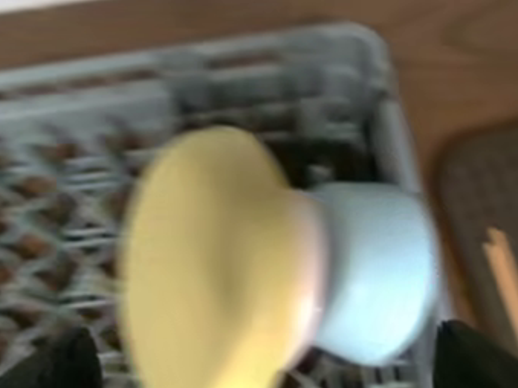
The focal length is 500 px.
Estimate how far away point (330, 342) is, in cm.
28.8
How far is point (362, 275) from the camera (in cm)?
27.4
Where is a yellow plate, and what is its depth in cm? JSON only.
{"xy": [213, 245], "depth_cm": 27.1}
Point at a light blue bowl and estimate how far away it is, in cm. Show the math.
Position in the image: (382, 274)
Edge pixels: (376, 183), (377, 363)
Span in the image = √((377 - 376)² + (363 - 183)²) = 180 px
Actual span ≈ 10.8 cm
Distance from the camera = focal length × actual span / span in the image = 500 × 10.8 / 180 = 30.0 cm
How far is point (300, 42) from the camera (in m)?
0.369
